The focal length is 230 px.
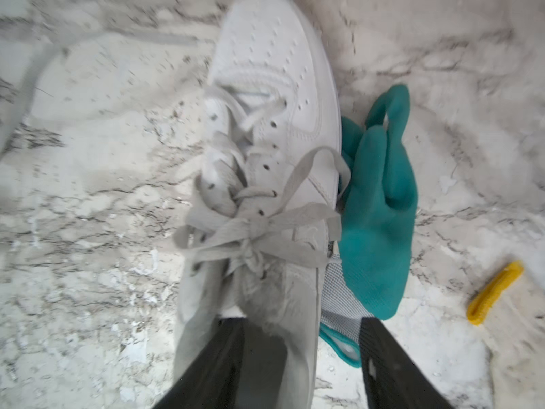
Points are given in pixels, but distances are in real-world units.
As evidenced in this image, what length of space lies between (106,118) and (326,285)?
23.8cm

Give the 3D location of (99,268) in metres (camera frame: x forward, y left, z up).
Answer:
(0.220, 0.152, -0.053)

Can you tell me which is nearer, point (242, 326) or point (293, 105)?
point (242, 326)

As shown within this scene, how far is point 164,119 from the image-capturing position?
8.41 inches

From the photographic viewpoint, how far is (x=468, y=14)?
0.615 feet

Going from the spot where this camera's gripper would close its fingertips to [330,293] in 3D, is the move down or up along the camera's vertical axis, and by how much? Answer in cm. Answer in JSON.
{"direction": "down", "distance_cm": 2.3}

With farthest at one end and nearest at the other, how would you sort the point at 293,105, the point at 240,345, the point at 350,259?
the point at 350,259, the point at 293,105, the point at 240,345

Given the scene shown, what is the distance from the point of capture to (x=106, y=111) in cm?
21.8

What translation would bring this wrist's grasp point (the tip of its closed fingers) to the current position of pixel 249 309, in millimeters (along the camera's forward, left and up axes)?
(2, 19, 9)

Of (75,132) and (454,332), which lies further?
(75,132)

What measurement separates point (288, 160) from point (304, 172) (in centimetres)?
1.6

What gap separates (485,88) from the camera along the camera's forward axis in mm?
187

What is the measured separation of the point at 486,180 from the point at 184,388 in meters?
0.257

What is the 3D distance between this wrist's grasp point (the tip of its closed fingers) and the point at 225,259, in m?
0.042

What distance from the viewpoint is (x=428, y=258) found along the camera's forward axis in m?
0.192

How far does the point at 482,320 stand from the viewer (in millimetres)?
175

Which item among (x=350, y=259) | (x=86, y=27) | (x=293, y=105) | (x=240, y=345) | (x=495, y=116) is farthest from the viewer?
(x=86, y=27)

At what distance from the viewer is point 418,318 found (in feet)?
0.635

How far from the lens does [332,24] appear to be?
0.198 metres

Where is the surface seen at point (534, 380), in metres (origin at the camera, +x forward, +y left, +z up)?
(0.180, -0.233, -0.146)

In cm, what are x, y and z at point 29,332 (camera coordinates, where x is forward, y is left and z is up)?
(22.7, 21.3, -10.6)

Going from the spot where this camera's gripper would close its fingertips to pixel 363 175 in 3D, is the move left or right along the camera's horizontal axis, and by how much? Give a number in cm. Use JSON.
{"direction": "right", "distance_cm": 5.4}

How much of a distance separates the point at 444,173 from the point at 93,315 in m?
0.335

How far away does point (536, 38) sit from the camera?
182mm

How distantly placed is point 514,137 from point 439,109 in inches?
2.89

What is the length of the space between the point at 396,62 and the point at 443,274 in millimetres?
182
